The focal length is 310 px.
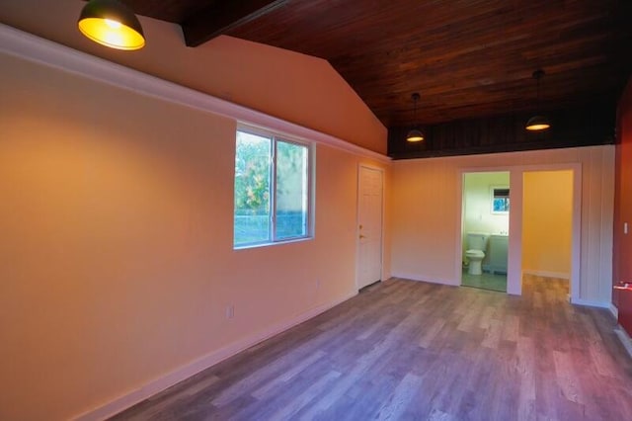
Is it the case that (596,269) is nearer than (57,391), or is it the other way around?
(57,391)

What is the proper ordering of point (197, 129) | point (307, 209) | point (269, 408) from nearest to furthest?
1. point (269, 408)
2. point (197, 129)
3. point (307, 209)

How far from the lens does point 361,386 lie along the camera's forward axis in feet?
8.25

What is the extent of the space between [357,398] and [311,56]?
12.5ft

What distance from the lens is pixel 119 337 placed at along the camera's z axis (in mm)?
2201

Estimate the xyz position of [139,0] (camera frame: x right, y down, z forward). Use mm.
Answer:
(-1205, -1434, 2127)

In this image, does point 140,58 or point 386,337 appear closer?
point 140,58

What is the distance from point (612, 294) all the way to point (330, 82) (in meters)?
4.92

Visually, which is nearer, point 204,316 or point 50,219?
point 50,219

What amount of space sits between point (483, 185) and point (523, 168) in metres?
1.86

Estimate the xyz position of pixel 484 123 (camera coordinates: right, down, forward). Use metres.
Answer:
(2.84, -1.47, 5.25)

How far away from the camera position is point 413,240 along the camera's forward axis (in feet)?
19.9

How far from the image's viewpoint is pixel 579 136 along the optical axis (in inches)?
179

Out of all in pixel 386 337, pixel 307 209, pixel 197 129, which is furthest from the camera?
pixel 307 209

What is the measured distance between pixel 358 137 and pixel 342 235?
5.47 ft

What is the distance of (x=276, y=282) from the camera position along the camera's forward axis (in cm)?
352

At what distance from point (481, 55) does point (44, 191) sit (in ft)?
14.6

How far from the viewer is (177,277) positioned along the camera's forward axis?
2.55m

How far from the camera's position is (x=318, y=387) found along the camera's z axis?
2488 millimetres

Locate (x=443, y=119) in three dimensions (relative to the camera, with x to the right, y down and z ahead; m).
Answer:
(2.24, -1.60, 5.45)

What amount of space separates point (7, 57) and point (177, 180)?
116 cm

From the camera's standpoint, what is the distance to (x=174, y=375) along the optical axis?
2.53 metres

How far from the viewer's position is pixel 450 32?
3.40 meters
